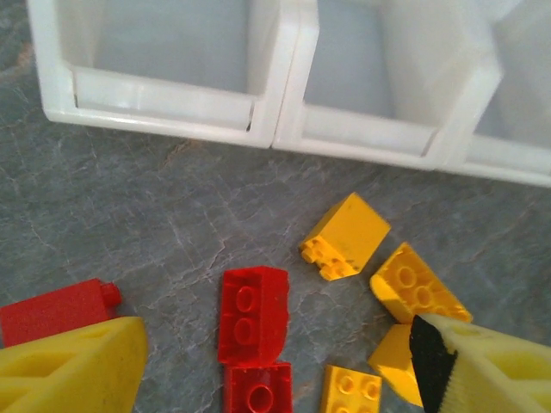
(1) Suppose the picture is drawn on a screen starting at its top row. Which shows up first, the sloped yellow brick near x=344, y=237 or the red lego near x=251, y=314?
Solution: the sloped yellow brick
(2) False or true: from the camera, it is false that the studded yellow brick near x=419, y=285 is right of the red lego near x=251, y=314?
Solution: false
(3) If the arm adds an item to the right end of the row formed by the sloped yellow brick near x=344, y=237 and the red lego near x=251, y=314, which one does it go next to, the sloped yellow brick near x=344, y=237 or the red lego near x=251, y=314?
Solution: the sloped yellow brick
